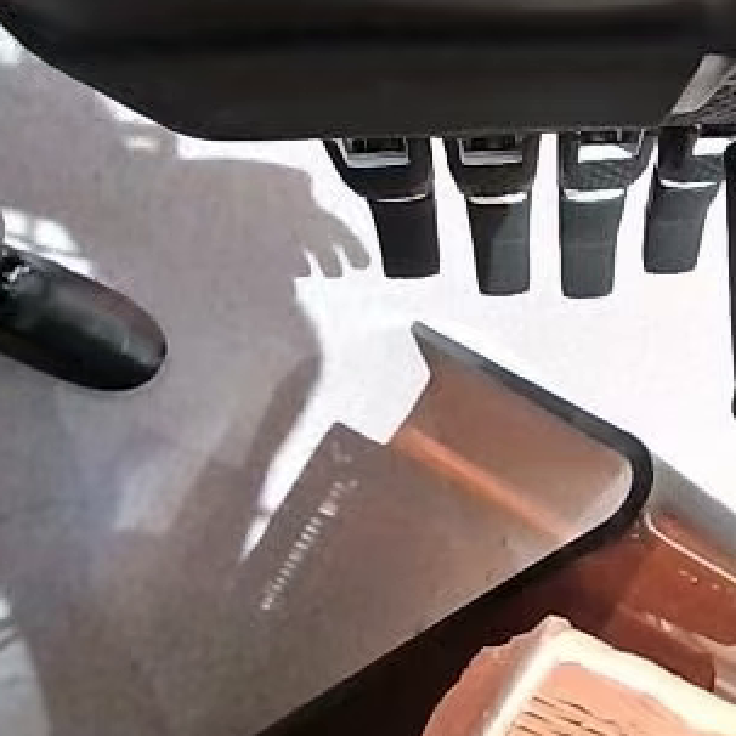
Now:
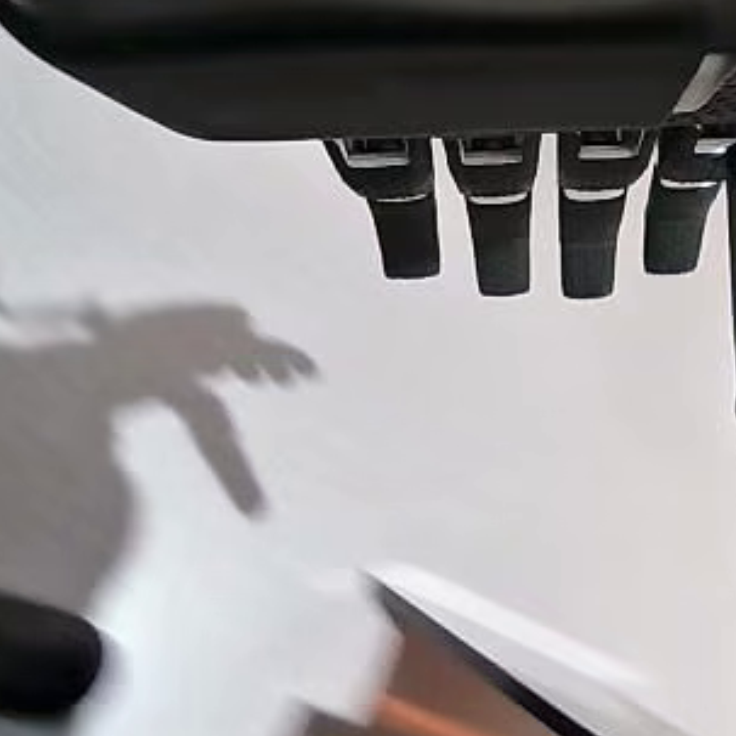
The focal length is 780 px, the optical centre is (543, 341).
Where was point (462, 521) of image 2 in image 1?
hidden
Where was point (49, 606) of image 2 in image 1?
[108, 288]
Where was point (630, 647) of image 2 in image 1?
[663, 439]
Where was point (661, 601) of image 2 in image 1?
[701, 402]
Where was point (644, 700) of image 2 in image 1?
hidden
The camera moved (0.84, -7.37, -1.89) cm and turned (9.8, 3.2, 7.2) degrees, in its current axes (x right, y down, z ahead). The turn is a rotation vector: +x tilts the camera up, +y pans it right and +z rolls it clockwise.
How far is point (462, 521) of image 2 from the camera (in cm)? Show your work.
Same point in image 1: hidden, so can't triangulate
Estimated depth ≈ 58.2 cm
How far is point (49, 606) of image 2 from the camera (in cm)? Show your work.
Same point in image 1: (108, 288)
Lens distortion: small
Without the rotation = (108, 288) rotated by (-9.8, -3.2, -7.2) degrees = (50, 482)
Disparity in y = 482 − 606 = -124 px
Pixels from centre = 482 − 341 = 141 px
Depth = (focal length × move down − pixels from centre × move ahead) / disparity = (780 × (-7.37) − 141 × (-1.89)) / (-124) = (-5748.6 − (-266.49)) / (-124) = -5482.11 / (-124) = 44.2 cm
